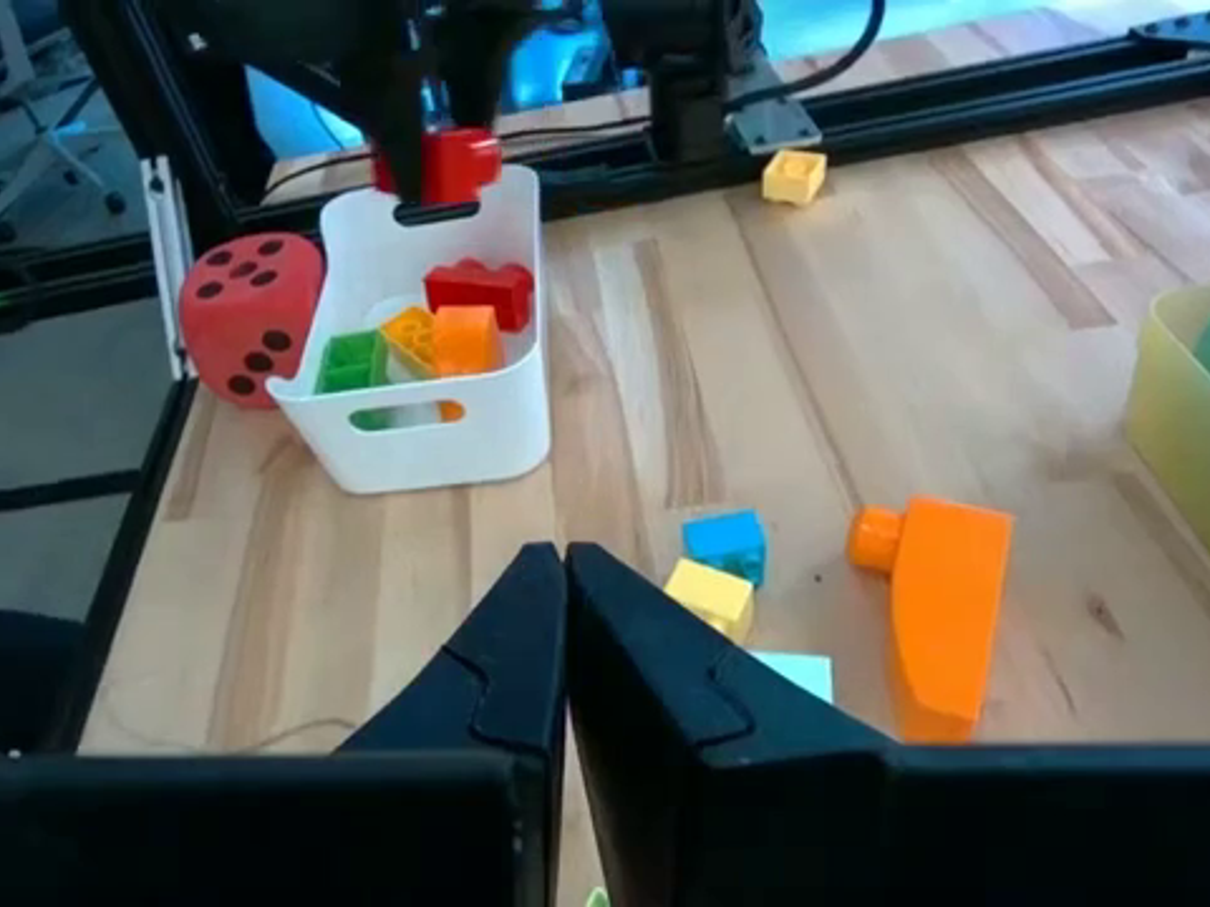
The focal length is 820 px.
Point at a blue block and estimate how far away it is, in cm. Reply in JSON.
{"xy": [727, 540], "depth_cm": 34.7}
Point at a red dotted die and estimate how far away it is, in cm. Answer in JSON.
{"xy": [253, 308], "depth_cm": 46.2}
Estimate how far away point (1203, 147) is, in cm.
51.2
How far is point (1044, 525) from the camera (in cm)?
35.7
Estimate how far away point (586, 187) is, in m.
0.590
